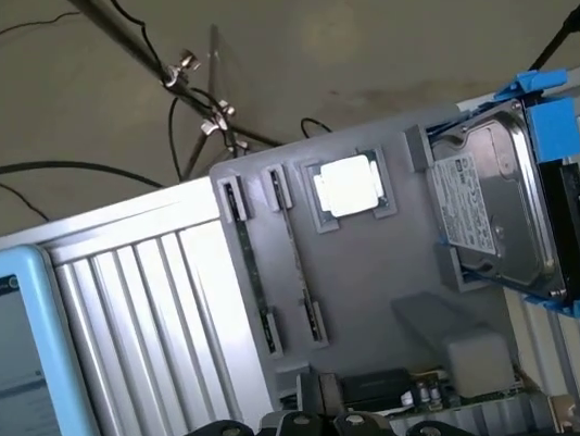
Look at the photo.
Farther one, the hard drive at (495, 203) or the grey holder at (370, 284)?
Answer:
the grey holder
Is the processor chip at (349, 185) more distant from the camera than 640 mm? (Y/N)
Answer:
N
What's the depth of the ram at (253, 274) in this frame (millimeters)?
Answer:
approx. 338 mm
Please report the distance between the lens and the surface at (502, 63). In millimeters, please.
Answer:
approx. 1191 mm
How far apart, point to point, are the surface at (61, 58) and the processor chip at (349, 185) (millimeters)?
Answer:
approx. 1208 mm
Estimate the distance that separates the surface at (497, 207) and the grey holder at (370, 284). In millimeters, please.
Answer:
approx. 139 mm
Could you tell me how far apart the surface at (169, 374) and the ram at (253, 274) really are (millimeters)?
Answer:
approx. 118 mm
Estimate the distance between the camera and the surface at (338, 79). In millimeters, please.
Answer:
approx. 1201 mm
